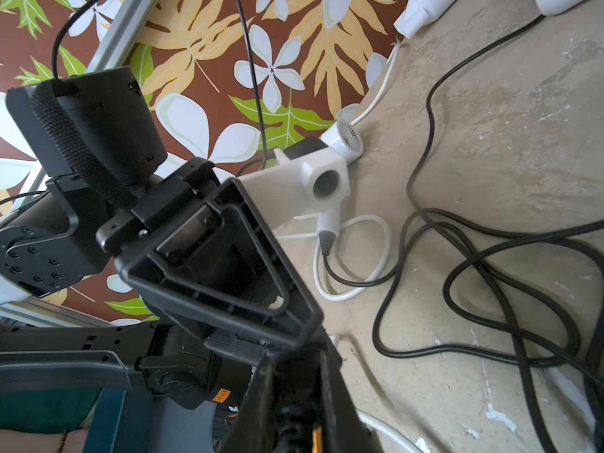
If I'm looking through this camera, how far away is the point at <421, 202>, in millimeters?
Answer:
298 millimeters.
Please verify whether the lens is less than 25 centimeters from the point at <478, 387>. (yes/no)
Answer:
Yes.
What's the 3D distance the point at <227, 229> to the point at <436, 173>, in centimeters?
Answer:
26.6 centimeters.
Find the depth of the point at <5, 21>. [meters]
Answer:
0.369 meters.
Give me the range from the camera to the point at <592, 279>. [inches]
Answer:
6.6 inches.
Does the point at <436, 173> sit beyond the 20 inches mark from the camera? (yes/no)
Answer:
No.
